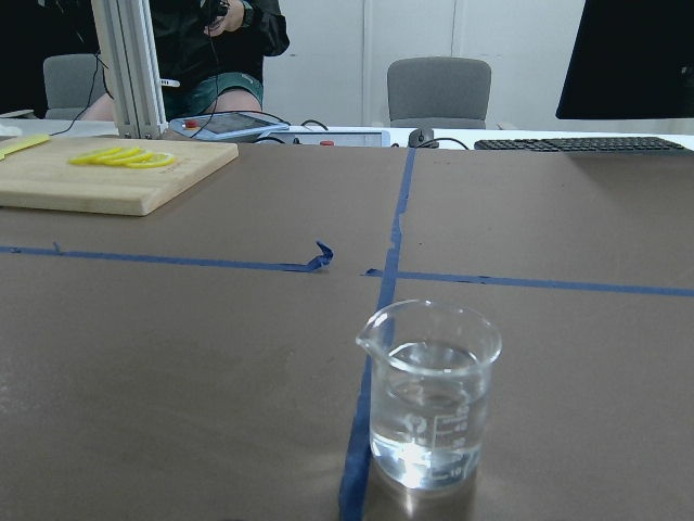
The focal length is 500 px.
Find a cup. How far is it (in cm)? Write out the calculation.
Location: (418, 379)
Endpoints: (371, 384), (485, 407)
Size in pixels = sqrt((485 - 371)**2 + (407 - 384)**2) = 116 px
Actual size ~ 4.6 cm
Distance from the camera = focal length * actual size / size in pixels = 500 * 4.6 / 116 = 19.8 cm
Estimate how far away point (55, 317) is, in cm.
31.4
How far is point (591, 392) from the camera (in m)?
0.251
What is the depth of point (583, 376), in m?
0.263
